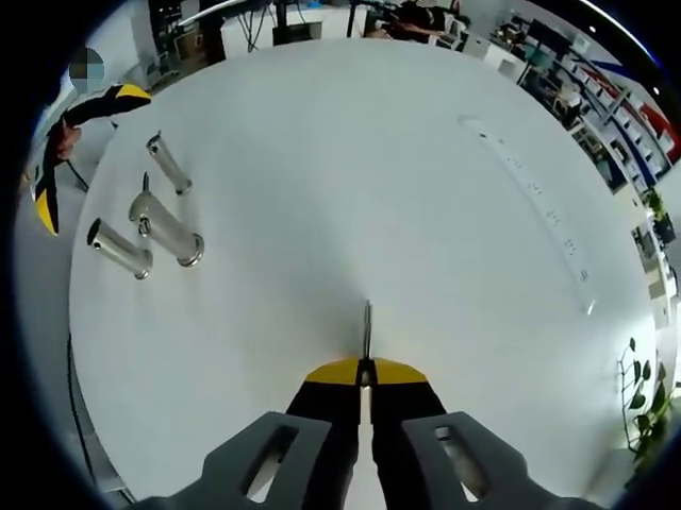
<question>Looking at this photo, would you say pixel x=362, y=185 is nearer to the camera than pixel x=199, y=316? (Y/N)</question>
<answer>N.</answer>
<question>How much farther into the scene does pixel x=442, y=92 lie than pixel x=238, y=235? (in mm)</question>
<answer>That's about 121 millimeters.</answer>
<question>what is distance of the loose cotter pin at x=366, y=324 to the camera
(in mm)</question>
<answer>The loose cotter pin at x=366, y=324 sits about 133 millimeters away.</answer>
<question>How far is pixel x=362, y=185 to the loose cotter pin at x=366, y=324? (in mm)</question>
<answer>105 millimeters</answer>
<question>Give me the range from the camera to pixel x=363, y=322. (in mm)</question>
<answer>Pixel x=363, y=322 sits about 133 millimeters away.</answer>
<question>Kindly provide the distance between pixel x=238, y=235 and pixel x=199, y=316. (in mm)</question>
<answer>About 64 millimeters.</answer>
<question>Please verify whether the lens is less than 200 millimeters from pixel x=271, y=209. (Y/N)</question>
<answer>Y.</answer>
